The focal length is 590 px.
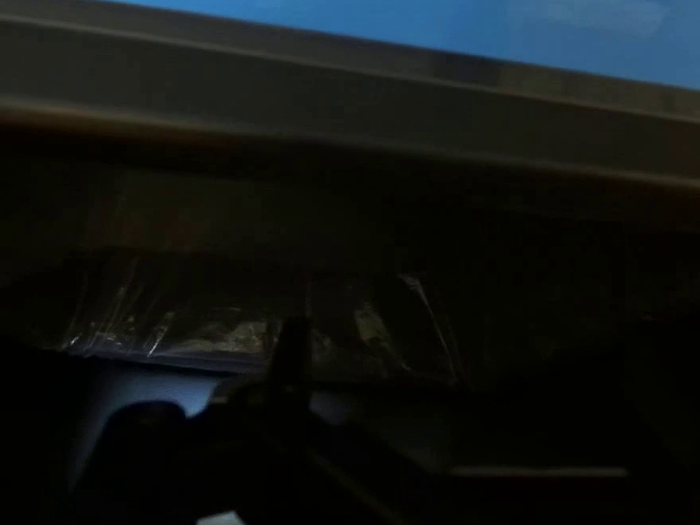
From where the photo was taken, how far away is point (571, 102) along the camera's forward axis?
12.0 centimetres

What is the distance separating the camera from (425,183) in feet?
0.39

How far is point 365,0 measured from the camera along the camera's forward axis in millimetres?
120

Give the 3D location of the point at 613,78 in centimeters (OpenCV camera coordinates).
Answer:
(5.6, -3.9, 12.3)

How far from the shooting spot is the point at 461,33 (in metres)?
0.12

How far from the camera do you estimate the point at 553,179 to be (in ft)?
0.39

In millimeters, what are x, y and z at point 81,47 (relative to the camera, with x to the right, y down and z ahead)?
(-51, -41, 112)

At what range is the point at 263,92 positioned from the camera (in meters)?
0.11

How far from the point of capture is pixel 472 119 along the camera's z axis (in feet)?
0.38

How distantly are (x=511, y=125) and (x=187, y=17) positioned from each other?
0.07 metres

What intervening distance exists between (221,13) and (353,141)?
0.04m

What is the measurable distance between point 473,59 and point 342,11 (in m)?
0.03

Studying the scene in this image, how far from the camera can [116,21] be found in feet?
0.37

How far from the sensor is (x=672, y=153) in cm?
12.1

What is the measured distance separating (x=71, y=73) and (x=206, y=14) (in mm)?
28

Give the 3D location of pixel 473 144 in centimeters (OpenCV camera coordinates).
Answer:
(2.5, -2.3, 11.6)

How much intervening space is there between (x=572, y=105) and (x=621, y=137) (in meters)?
0.01
